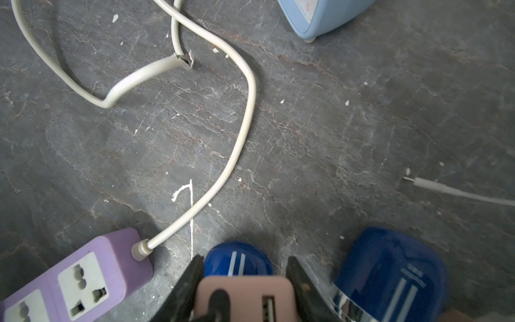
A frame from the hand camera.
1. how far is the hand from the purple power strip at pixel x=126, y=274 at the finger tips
Approx. 4.0 in
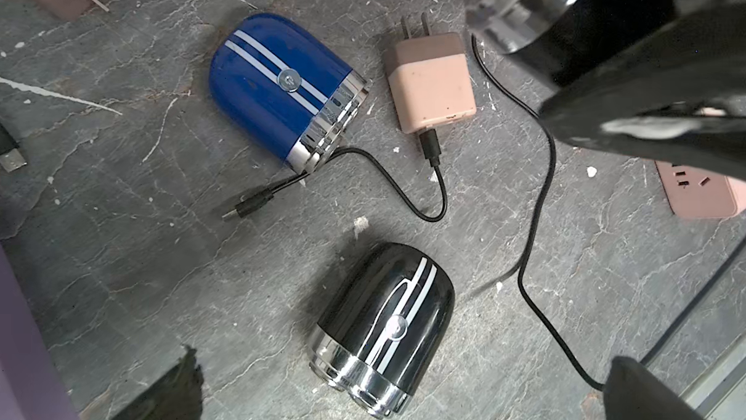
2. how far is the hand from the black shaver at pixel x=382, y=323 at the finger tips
Approx. 3.8 in
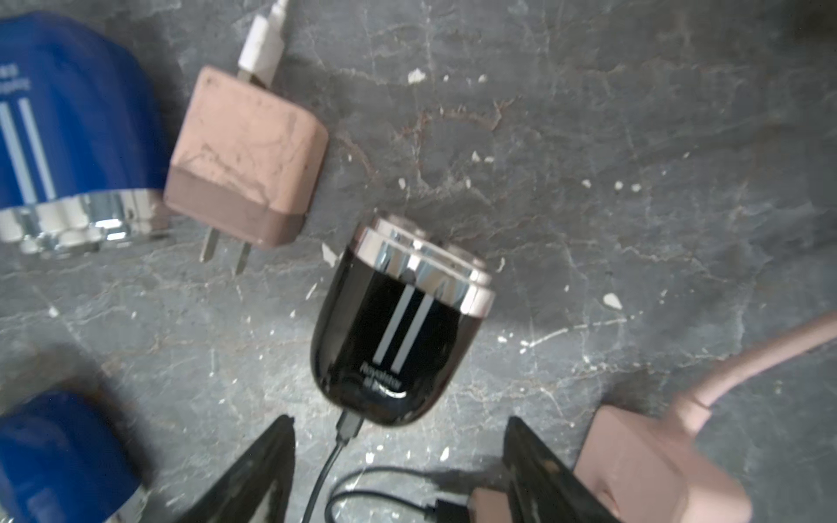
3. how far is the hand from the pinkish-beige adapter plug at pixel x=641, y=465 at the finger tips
Approx. 3.8 in
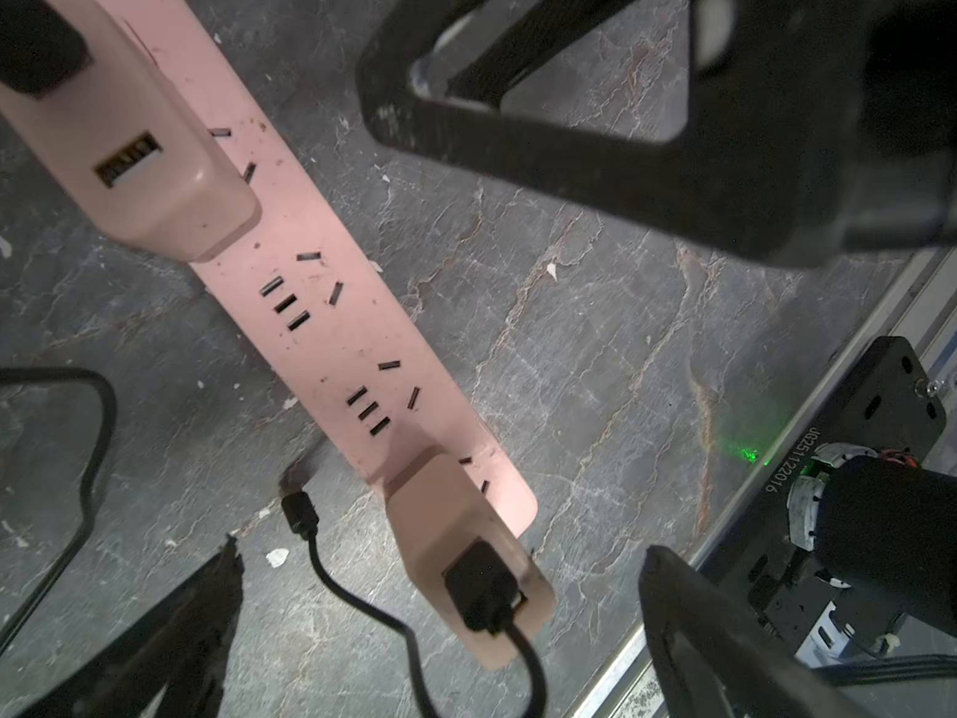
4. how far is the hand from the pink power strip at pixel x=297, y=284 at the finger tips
Approx. 3.5 in
